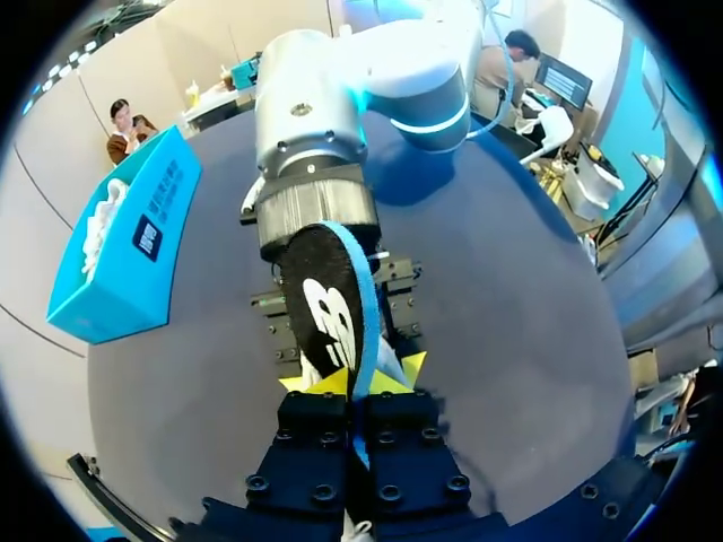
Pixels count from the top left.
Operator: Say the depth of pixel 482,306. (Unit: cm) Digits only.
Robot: 23.7
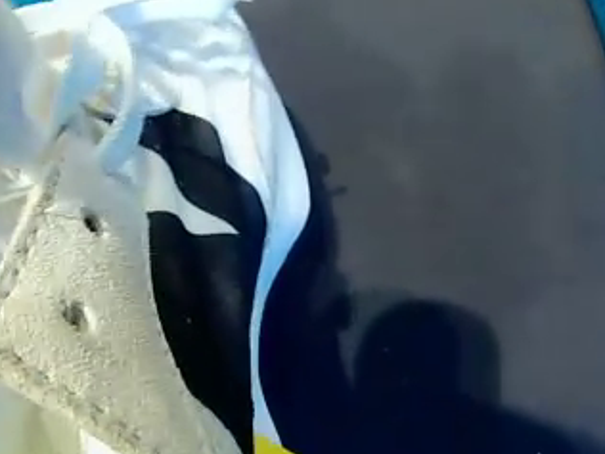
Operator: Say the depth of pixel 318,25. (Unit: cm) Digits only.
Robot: 25.2
